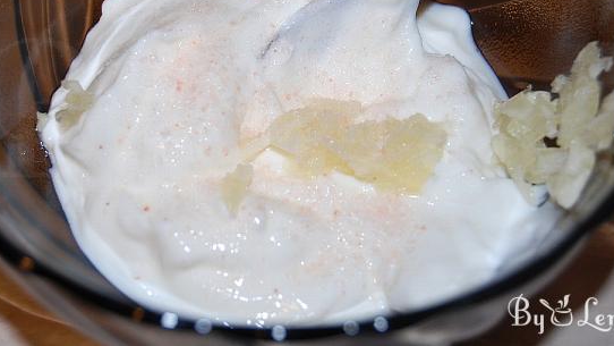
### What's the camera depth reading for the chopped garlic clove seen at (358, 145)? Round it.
24 cm

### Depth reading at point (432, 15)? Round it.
28 cm

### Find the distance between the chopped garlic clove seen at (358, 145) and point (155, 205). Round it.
4 cm

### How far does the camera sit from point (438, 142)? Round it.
24 cm

